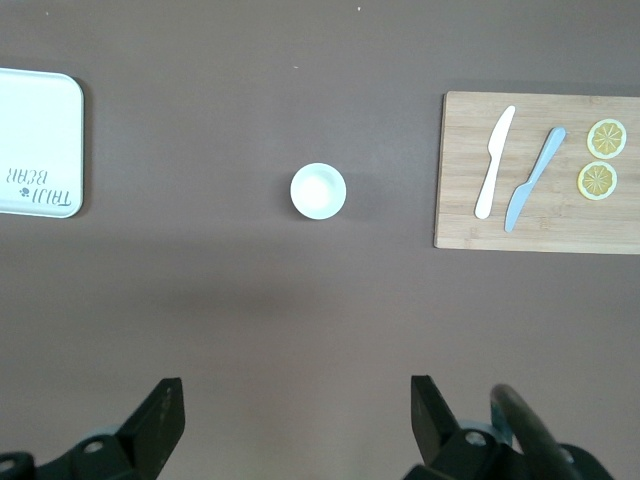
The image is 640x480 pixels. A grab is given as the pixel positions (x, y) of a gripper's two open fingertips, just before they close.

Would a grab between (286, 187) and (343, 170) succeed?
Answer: Yes

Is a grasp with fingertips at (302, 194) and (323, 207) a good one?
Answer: No

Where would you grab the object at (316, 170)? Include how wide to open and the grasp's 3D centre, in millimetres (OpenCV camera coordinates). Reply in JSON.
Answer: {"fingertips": [[315, 220], [323, 161]], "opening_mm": 90, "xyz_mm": [-4, -76, 588]}

